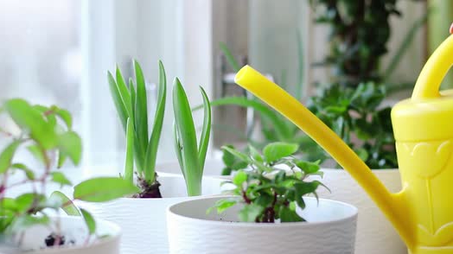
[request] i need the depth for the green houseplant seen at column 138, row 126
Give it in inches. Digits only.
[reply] 36.5
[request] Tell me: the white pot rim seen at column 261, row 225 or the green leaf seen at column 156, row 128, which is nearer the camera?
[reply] white pot rim
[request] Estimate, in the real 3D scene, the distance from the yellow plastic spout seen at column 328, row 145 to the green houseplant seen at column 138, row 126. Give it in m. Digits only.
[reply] 0.189
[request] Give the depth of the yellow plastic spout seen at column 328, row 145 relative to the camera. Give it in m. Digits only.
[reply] 0.834
